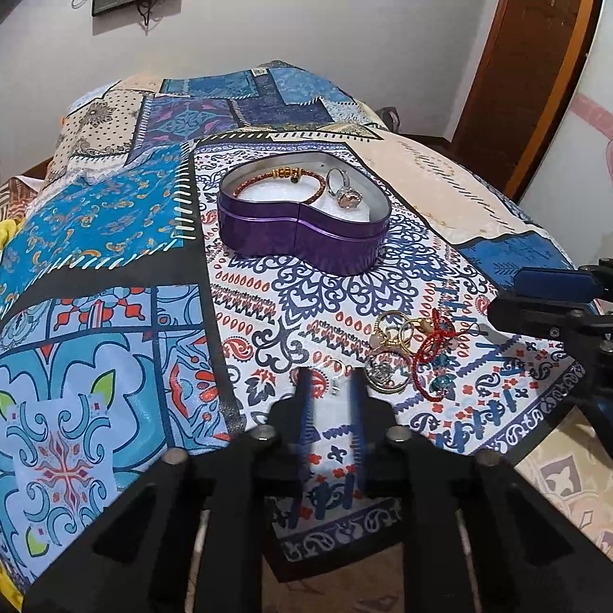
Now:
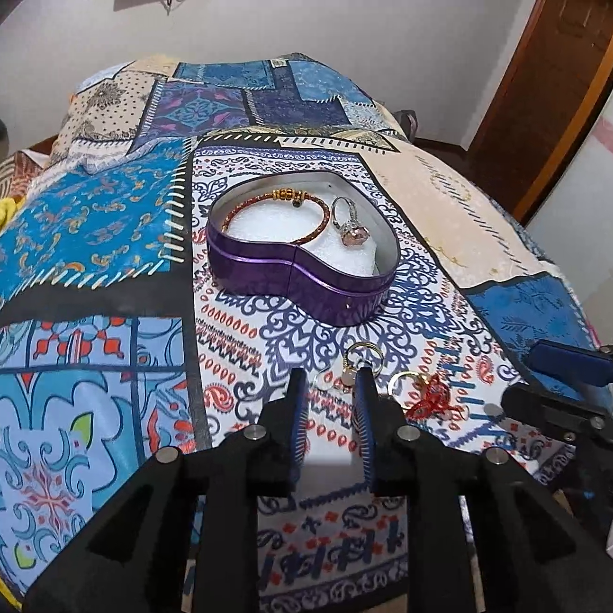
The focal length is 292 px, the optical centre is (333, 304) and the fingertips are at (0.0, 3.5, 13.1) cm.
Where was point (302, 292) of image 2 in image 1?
[308, 251]
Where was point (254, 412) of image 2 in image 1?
[273, 358]
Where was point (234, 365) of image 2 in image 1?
[250, 317]
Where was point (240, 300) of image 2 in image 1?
[251, 261]
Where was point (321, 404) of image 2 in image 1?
[336, 341]
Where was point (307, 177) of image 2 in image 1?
[301, 158]
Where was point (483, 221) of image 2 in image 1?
[468, 192]
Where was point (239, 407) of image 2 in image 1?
[259, 354]
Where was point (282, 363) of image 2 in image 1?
[295, 308]
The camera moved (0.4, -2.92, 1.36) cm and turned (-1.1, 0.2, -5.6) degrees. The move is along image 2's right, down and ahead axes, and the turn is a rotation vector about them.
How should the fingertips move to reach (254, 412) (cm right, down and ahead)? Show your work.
Same point in image 1: (273, 358)
Lens distortion: too large to triangulate
Estimated depth ≈ 11.5 cm
Right of the camera ≈ -3.4 cm
Down from the camera ≈ 4.6 cm
From the fingertips = (right, down, depth) - fingertips = (-3.4, 4.6, 11.5) - (0.0, 3.5, 13.1) = (-3.4, 1.1, -1.6) cm
Between the fingers? maybe
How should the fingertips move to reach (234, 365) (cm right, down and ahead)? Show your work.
Same point in image 1: (250, 317)
Lens distortion: small
Without the rotation = (250, 317) rotated by (1.1, -0.2, 5.6) degrees = (248, 303)
Parallax in y = 303 - 365 = -62 px
Pixels from centre = 303 - 304 = -1 px
Depth = (focal length × move down - pixels from centre × move ahead) / parallax = (292 × (-2.92) - (-1) × 1.36) / (-62) = (-852.64 - (-1.36)) / (-62) = -851.28 / (-62) = 13.7 cm
Right of the camera ≈ -4.9 cm
Down from the camera ≈ 3.0 cm
From the fingertips = (right, down, depth) - fingertips = (-4.9, 3.0, 13.7) - (0.0, 3.5, 13.1) = (-4.9, -0.5, 0.6) cm
Between the fingers? maybe
